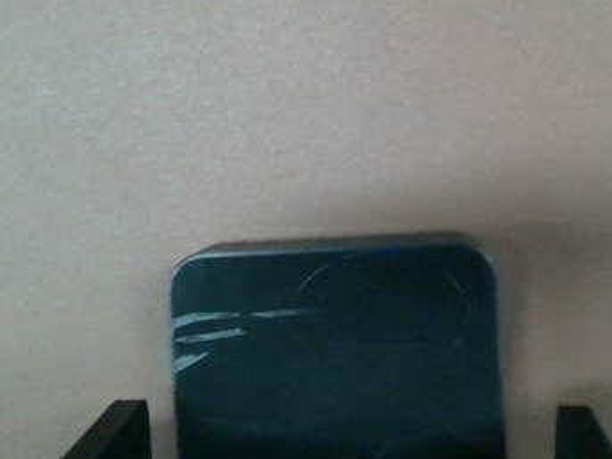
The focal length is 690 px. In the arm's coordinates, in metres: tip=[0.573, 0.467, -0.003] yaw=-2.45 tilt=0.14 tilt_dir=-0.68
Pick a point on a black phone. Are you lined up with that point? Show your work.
Black phone: pixel (345, 418)
Where the gripper would land: (358, 422)
Offset right in the image ≈ -0.002 m
Offset up in the image ≈ 0.003 m
Image right, in the arm's axes = (cos(yaw), sin(yaw)) = (cos(-2.45), sin(-2.45)) = (-0.770, -0.638)
Image up, in the arm's axes = (-sin(yaw), cos(yaw)) = (0.638, -0.770)
Move = offset right × image right + offset up × image up = -0.002 × (-0.770, -0.638) + 0.003 × (0.638, -0.770) = (0.003, -0.001) m
Target = tip + move = (0.573, 0.467) + (0.003, -0.001) = (0.576, 0.466) m
Length of the move = √(0.003² + (-0.001)²) = 0.003 m
Lined up (within 0.02 m)? 0.003 < 0.02, so yes
